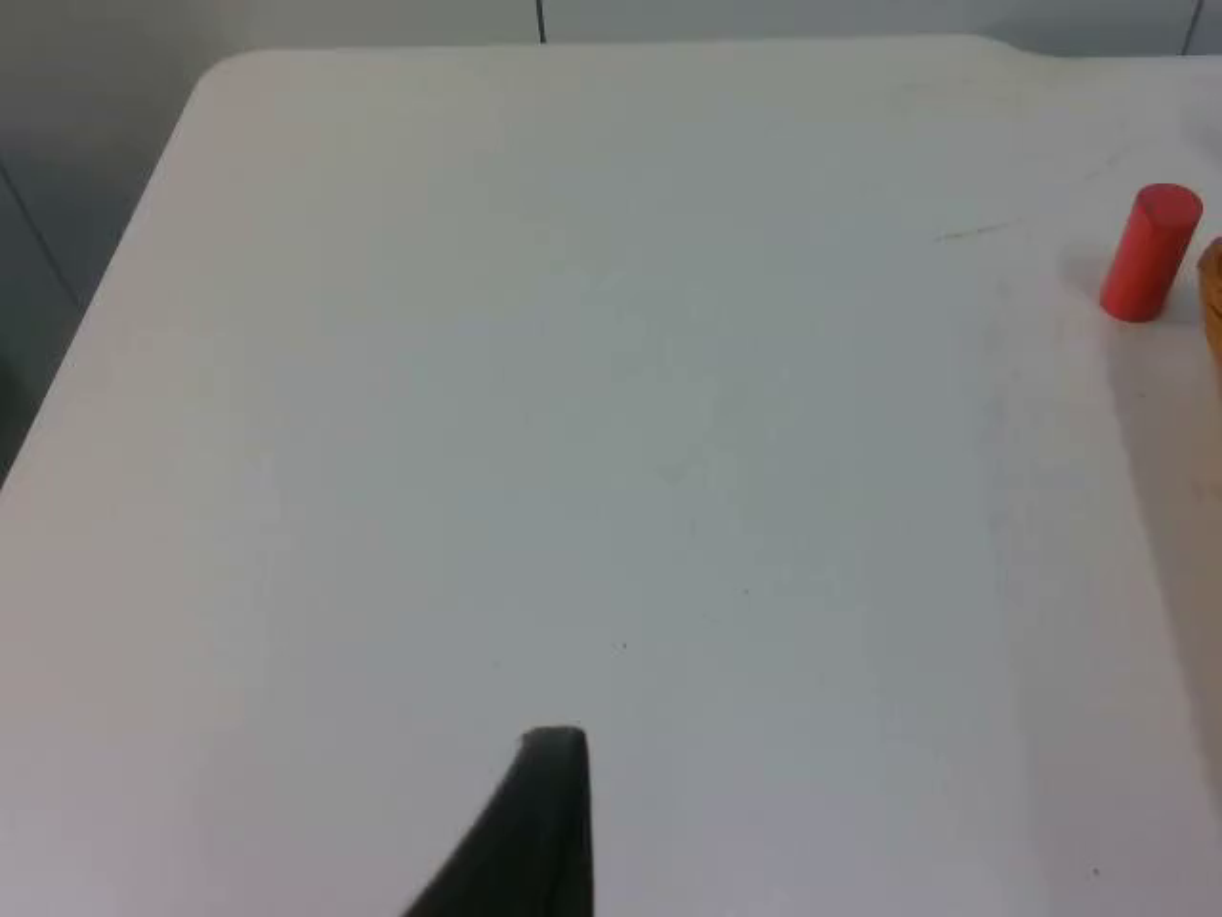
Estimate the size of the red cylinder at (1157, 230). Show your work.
Real span ≈ 6.6 cm
Edge pixels: (1123, 319), (1177, 183)
Span in pixels = sqrt((1177 - 1123)^2 + (319 - 183)^2) = 146 px
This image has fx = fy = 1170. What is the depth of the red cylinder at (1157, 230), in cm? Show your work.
Depth = focal length * real span / span in pixels = 1170 * 6.6 / 146 = 52.9 cm
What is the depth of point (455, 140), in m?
0.713
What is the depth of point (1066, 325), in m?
0.576
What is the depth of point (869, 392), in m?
0.553
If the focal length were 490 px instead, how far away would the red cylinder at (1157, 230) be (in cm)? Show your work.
Depth = focal length * real span / span in pixels = 490 * 6.6 / 146 = 22.2 cm
